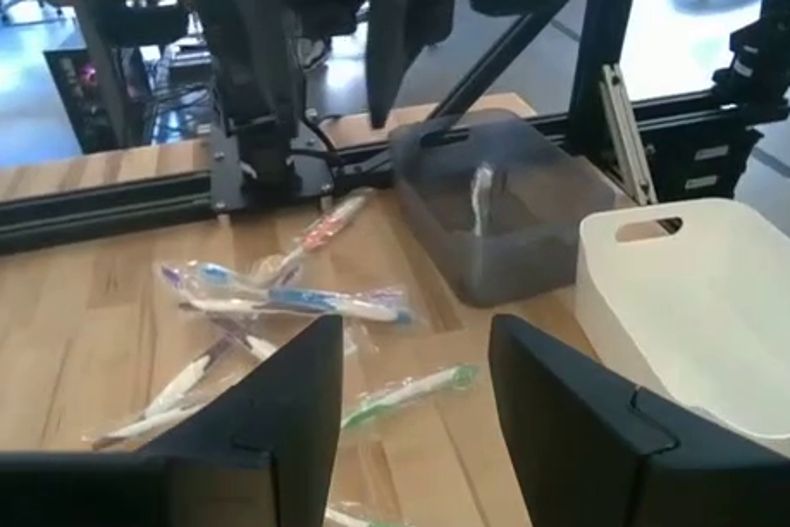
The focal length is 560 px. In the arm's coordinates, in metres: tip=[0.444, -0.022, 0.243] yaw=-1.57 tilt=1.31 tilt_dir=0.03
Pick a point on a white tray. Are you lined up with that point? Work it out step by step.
White tray: pixel (752, 305)
Going straight down, the gripper lands: below the image
Error right in the image ≈ 0.251 m
Error up in the image ≈ 0.231 m
Image right, in the arm's axes = (cos(yaw), sin(yaw)) = (cos(-1.57), sin(-1.57)) = (0.001, -1.000)
Image up, in the arm's axes = (-sin(yaw), cos(yaw)) = (1.000, 0.001)
Move = error right × image right + error up × image up = 0.251 × (0.001, -1.000) + 0.231 × (1.000, 0.001) = (0.231, -0.251) m
Goal = tip + move = (0.444, -0.022) + (0.231, -0.251) = (0.675, -0.273) m
Distance to move = √(0.231² + (-0.251)²) = 0.341 m
Lined up (within 0.02 m)? 0.341 ≥ 0.02, so no
